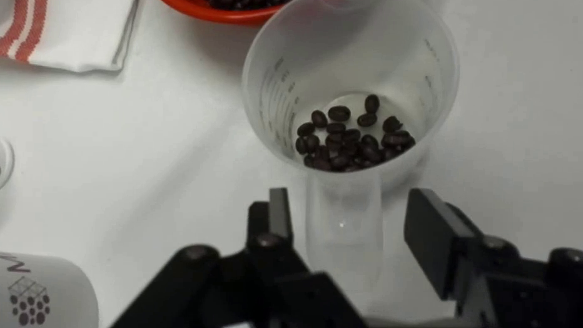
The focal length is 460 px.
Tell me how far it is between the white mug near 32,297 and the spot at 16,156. Around 13.9 cm
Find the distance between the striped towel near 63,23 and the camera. Around 32.1 cm
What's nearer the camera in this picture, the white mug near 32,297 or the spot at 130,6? The white mug near 32,297
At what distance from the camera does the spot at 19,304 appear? Around 21.0 cm
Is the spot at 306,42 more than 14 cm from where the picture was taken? Yes
